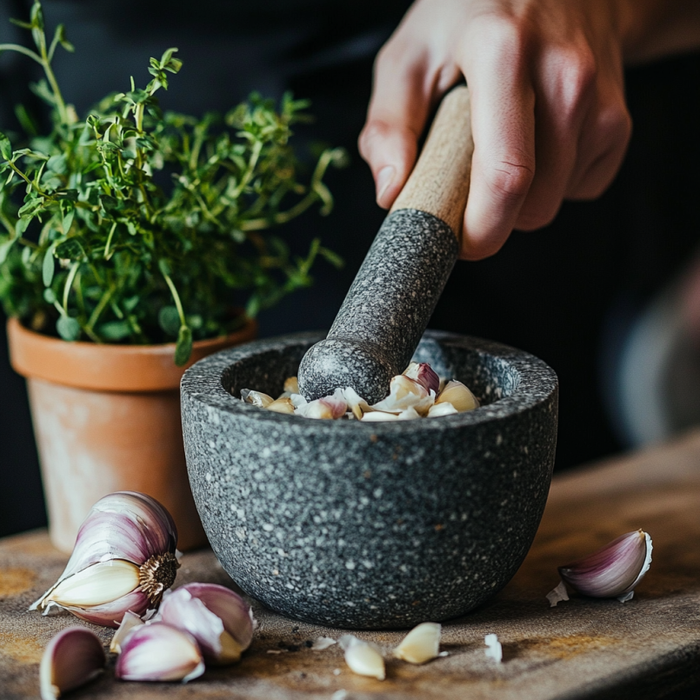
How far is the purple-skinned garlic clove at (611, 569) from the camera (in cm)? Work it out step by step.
Edges: (563, 582), (650, 537)
Actual size ≈ 3.4 cm
Size in pixels = √((650 - 563)² + (582 - 537)²) = 98 px
Focal length ≈ 1660 px
Distance from the camera = focal length × actual size / size in pixels = 1660 × 3.4 / 98 = 57.6 cm
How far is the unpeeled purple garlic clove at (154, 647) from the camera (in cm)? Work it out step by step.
Edges: (115, 666), (204, 666)
Actual size ≈ 2.8 cm
Size in pixels = 204 - 115 = 89 px
Distance from the camera = focal length × actual size / size in pixels = 1660 × 2.8 / 89 = 52.2 cm
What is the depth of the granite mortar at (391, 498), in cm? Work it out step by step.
Edges: (186, 463), (554, 463)
Actual size ≈ 11.8 cm
Size in pixels = 554 - 186 = 368 px
Distance from the camera = focal length × actual size / size in pixels = 1660 × 11.8 / 368 = 53.2 cm
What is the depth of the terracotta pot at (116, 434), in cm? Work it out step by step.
Edges: (7, 331), (255, 331)
Actual size ≈ 9.3 cm
Size in pixels = 255 - 7 = 248 px
Distance from the camera = focal length × actual size / size in pixels = 1660 × 9.3 / 248 = 62.3 cm
